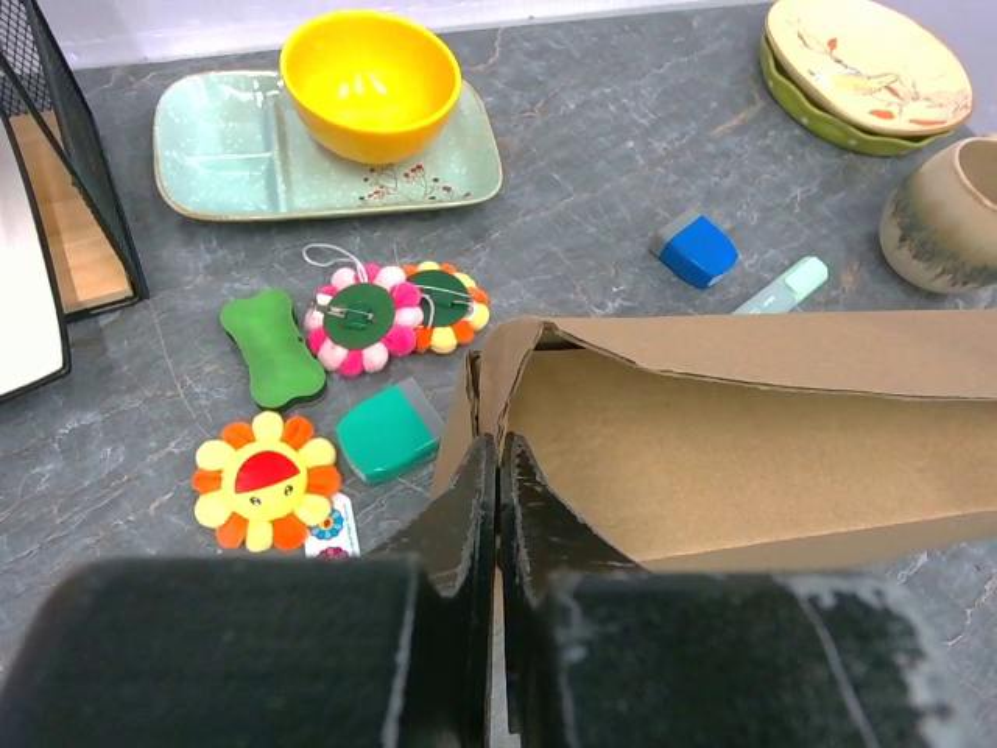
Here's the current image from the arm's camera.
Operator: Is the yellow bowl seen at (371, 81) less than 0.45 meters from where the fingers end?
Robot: Yes.
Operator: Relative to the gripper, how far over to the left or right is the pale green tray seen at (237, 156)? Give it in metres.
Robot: Left by 0.177 meters.
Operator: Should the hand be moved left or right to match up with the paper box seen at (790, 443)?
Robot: Right.
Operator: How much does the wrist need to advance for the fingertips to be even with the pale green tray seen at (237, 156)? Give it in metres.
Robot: 0.288 meters.
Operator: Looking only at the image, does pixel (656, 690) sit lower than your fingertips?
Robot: Yes.
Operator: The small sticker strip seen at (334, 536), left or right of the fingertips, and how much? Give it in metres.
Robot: Left by 0.086 meters.
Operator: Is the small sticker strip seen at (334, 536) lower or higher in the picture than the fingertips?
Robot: Lower.
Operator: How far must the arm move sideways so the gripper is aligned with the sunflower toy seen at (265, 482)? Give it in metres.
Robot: Left by 0.117 meters.
